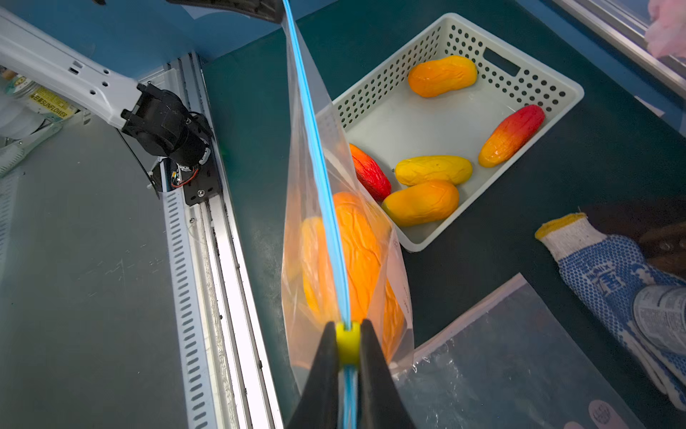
**Question:** Is the camera more than 31 inches away from the point at (451, 299)?
(1) No
(2) Yes
**Answer:** 1

**Question:** From the camera's point of view, is the point at (474, 395) more than 8 inches away?
(1) Yes
(2) No
**Answer:** 1

**Question:** which is deeper the point at (444, 183) or the point at (511, 29)
(1) the point at (444, 183)
(2) the point at (511, 29)
**Answer:** 2

**Question:** The point at (58, 410) or the point at (624, 315), which one's closer?
(1) the point at (58, 410)
(2) the point at (624, 315)
**Answer:** 2

**Question:** Tell me the distance between the camera and the point at (617, 363).
(1) 12 inches
(2) 23 inches
(3) 6 inches
**Answer:** 1

